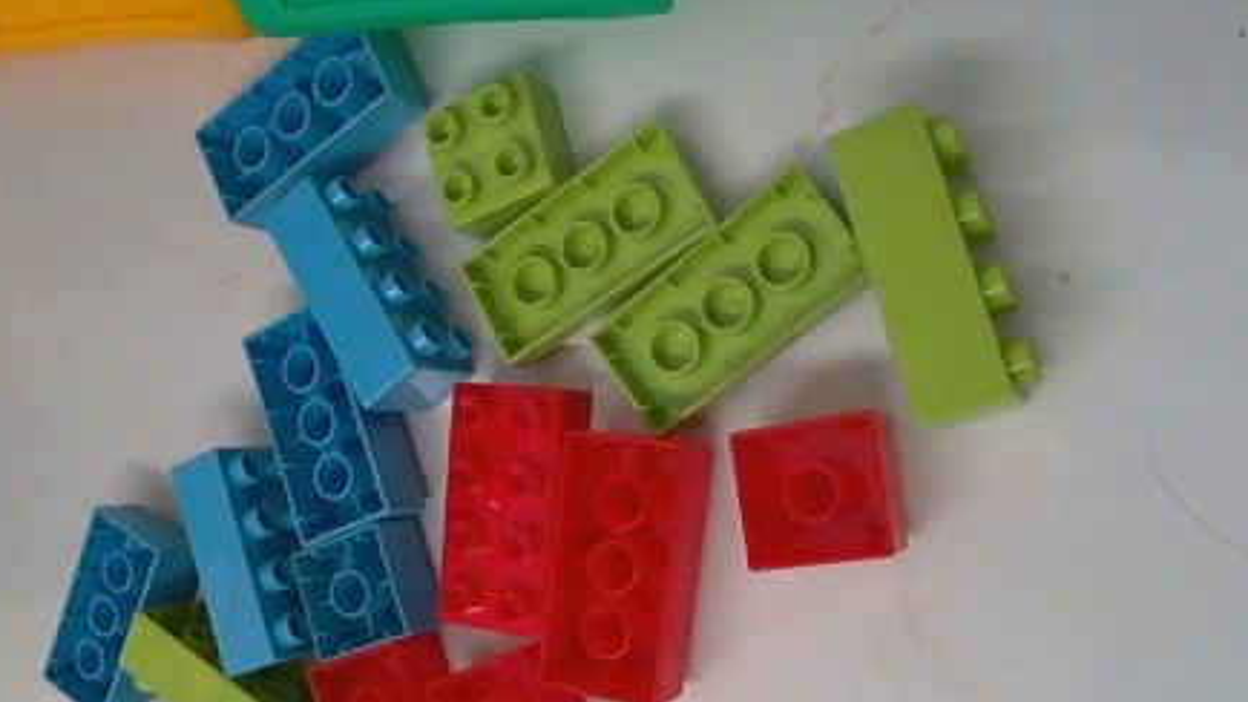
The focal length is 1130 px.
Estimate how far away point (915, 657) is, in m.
0.26
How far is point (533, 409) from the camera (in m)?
0.28
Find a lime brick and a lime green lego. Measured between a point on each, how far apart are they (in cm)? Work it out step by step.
Lime brick: at (780, 266), depth ≈ 26.3 cm
Lime green lego: at (915, 208), depth ≈ 22.6 cm
Offset in the image plane ≈ 1.8 cm
Depth offset = 26.3 − 22.6 = 3.7 cm
Straight-line distance = √(offset in the image plane² + depth offset²) = √(1.8² + 3.7²) = 4.1 cm
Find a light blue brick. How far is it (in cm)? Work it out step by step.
Location: (404, 355)
Edge pixels: (302, 181), (435, 403)
Apparent size = √((435 − 302)² + (403 − 181)²) = 259 px
Actual size ≈ 6.9 cm
Distance = focal length × actual size / apparent size = 1130 × 6.9 / 259 = 30.1 cm
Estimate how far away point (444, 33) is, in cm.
31.4
